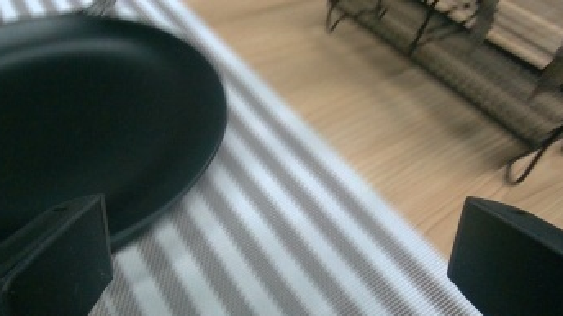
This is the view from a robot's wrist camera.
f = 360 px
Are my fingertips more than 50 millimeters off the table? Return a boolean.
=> true
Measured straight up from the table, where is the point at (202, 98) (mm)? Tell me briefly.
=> The point at (202, 98) is 21 millimeters above the table.
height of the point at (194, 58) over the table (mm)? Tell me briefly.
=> Relative to the table, the height of the point at (194, 58) is 25 millimeters.
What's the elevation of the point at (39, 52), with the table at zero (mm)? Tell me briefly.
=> Relative to the table, the height of the point at (39, 52) is 16 millimeters.
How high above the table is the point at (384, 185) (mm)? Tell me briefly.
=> The point at (384, 185) is 0 millimeters above the table.
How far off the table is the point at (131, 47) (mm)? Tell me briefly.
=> The point at (131, 47) is 17 millimeters above the table.
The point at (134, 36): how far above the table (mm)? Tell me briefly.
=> The point at (134, 36) is 22 millimeters above the table.
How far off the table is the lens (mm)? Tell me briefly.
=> The camera is 174 millimeters above the table.
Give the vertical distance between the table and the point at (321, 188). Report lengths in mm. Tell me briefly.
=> Relative to the table, the height of the point at (321, 188) is 0 millimeters.
